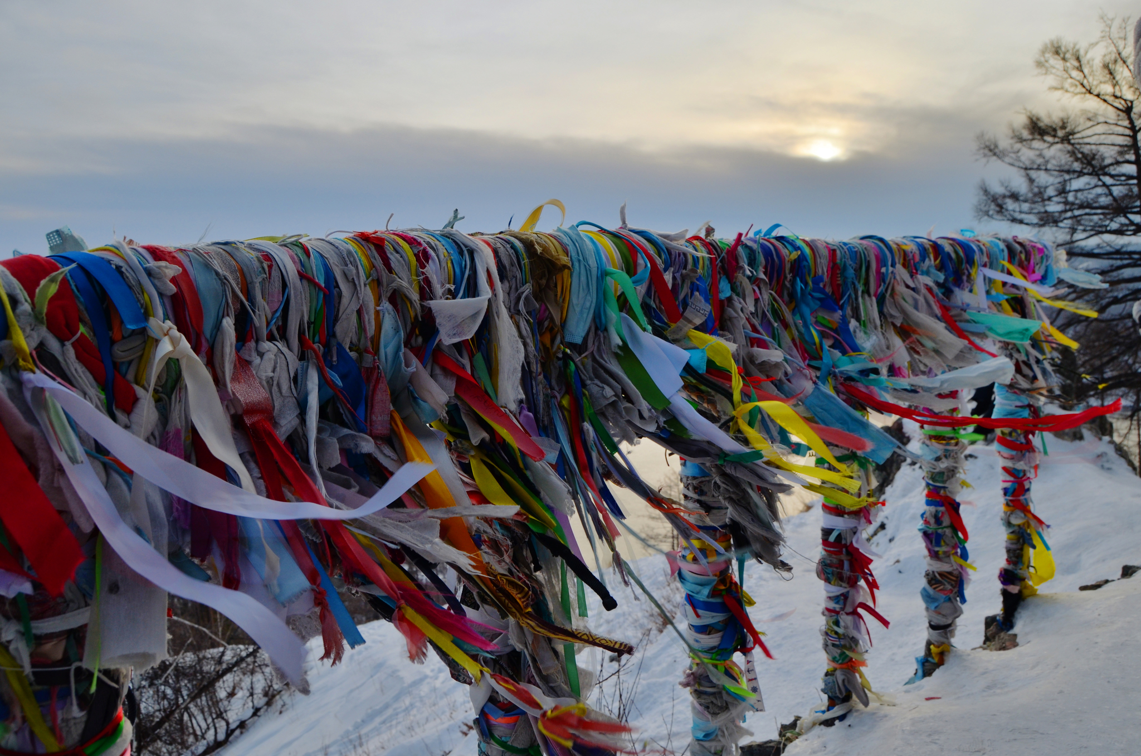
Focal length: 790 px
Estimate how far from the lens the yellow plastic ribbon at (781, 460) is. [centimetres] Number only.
127
